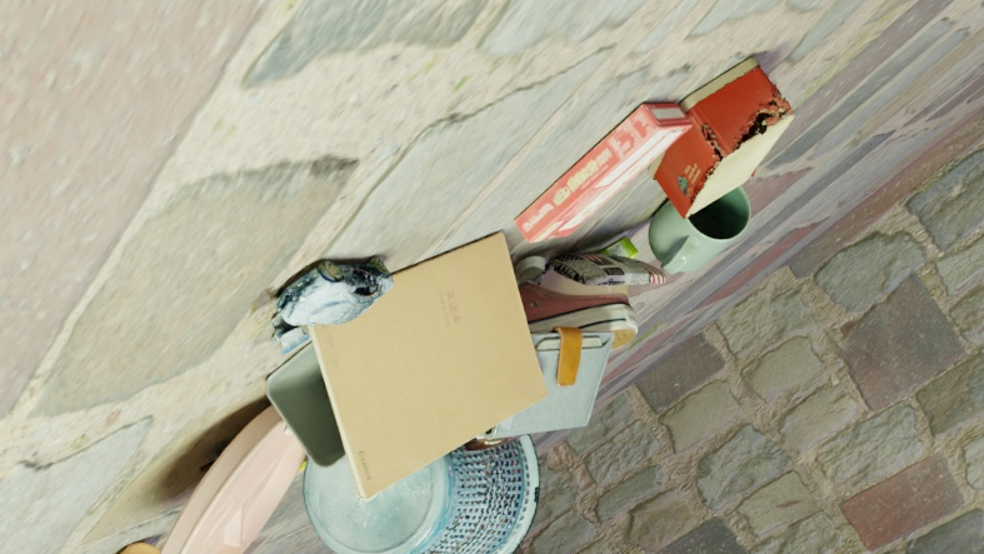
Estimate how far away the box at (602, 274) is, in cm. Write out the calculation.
Edges: (539, 275), (667, 277)
Physical size ≈ 13.7 cm
Size in the image = sqrt((667 - 539)^2 + (277 - 275)^2) = 128 px
Focal length ≈ 1150 px
Depth = focal length * physical size / size in the image = 1150 * 13.7 / 128 = 123.1 cm
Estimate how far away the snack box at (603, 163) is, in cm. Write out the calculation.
Edges: (526, 241), (678, 104)
Physical size ≈ 17.1 cm
Size in the image = sqrt((678 - 526)^2 + (241 - 104)^2) = 205 px
Depth = focal length * physical size / size in the image = 1150 * 17.1 / 205 = 95.9 cm
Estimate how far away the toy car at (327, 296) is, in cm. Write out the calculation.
Edges: (275, 297), (392, 285)
Physical size ≈ 8.1 cm
Size in the image = sqrt((392 - 275)^2 + (297 - 285)^2) = 118 px
Depth = focal length * physical size / size in the image = 1150 * 8.1 / 118 = 78.9 cm
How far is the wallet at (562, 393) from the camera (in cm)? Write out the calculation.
Edges: (477, 437), (612, 335)
Physical size ≈ 15.4 cm
Size in the image = sqrt((612 - 477)^2 + (437 - 335)^2) = 169 px
Depth = focal length * physical size / size in the image = 1150 * 15.4 / 169 = 104.8 cm
